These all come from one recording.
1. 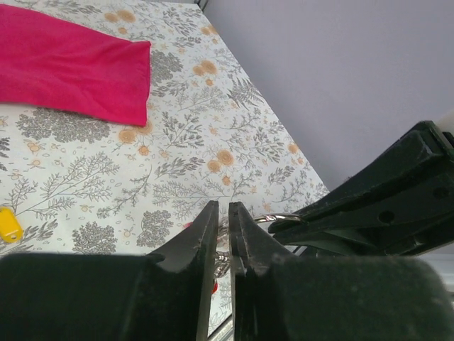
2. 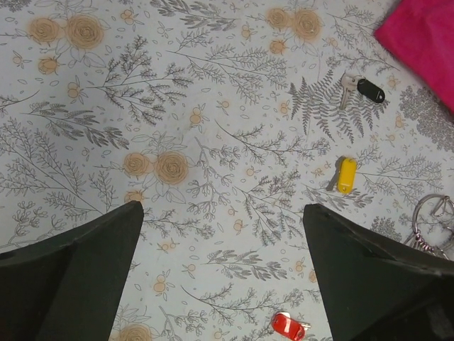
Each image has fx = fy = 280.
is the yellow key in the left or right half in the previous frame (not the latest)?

Left

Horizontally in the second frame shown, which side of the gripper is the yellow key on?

Right

